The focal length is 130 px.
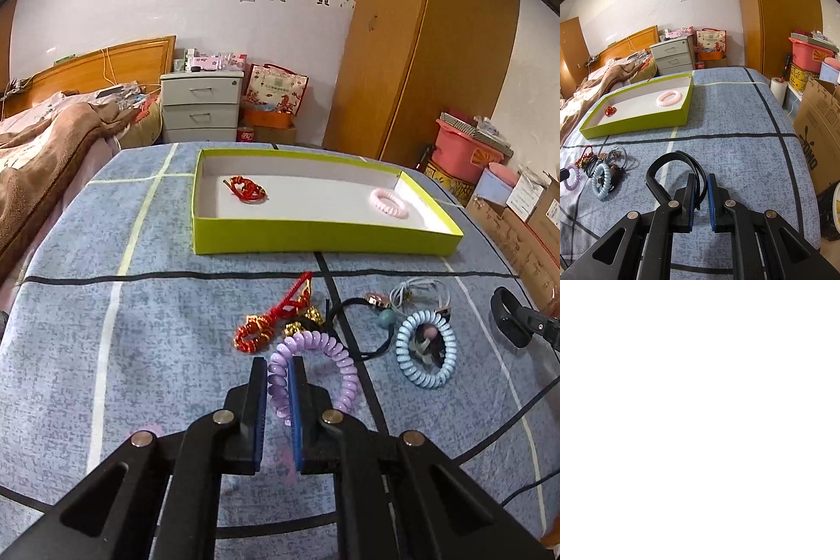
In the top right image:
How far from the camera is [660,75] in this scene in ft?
4.26

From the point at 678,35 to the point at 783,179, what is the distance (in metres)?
1.65

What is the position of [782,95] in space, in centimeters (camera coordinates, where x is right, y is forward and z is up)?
(64.2, 84.4, 35.3)

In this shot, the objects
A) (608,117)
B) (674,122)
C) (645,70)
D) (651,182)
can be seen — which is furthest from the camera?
(645,70)

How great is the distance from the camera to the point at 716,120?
0.20m

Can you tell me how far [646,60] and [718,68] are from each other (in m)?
1.24

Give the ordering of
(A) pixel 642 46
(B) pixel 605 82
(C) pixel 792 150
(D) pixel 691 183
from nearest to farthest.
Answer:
(D) pixel 691 183
(C) pixel 792 150
(B) pixel 605 82
(A) pixel 642 46

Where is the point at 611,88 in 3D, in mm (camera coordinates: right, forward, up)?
(-583, 687, 347)

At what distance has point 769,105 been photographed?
210 mm

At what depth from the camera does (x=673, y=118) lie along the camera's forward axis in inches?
7.73

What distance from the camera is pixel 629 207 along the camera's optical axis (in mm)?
130

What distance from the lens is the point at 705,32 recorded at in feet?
3.76

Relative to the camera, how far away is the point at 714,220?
0.214ft

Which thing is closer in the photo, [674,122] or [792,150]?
[792,150]

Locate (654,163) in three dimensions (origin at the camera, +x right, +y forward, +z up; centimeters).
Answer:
(-5.0, 13.6, -2.5)

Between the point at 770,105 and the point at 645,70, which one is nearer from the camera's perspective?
the point at 770,105

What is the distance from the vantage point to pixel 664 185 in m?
0.15

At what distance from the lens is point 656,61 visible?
1167 mm

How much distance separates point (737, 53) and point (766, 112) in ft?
5.47

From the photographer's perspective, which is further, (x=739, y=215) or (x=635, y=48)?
(x=635, y=48)

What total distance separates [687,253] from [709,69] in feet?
1.38

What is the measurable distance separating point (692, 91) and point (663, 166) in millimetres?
186

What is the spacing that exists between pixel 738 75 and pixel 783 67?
802mm
